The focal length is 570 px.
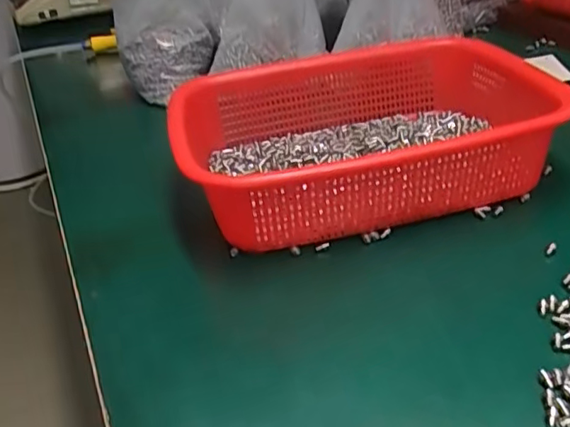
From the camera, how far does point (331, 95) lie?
0.535 metres

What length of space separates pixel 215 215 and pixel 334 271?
91 millimetres

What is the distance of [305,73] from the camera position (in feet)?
1.737

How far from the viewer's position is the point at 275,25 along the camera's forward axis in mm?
612

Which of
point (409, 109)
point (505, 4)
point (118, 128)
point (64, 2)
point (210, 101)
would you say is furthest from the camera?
point (64, 2)

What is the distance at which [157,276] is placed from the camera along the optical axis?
1.302ft

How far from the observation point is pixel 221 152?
51.1 centimetres

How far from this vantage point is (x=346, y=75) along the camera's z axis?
527mm

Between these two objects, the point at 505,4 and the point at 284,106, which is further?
the point at 505,4

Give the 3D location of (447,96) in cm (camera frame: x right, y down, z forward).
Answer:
(15.9, -11.5, 55.2)

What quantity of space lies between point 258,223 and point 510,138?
0.175m

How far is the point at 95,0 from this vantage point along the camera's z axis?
1093 mm

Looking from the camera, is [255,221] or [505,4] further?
[505,4]

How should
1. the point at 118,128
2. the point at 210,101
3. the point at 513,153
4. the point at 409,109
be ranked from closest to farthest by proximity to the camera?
1. the point at 513,153
2. the point at 210,101
3. the point at 409,109
4. the point at 118,128

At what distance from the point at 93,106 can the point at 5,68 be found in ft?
0.811

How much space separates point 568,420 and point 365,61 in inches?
14.19

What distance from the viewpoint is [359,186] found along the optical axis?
37.2 centimetres

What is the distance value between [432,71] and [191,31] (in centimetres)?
29.4

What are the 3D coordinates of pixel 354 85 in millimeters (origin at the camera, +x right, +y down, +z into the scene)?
(65, -121, 532)

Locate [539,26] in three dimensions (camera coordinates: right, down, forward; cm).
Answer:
(31.4, -23.1, 69.1)

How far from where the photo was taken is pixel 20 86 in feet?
3.430

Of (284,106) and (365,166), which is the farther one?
(284,106)

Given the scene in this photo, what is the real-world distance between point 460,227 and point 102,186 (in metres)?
0.832
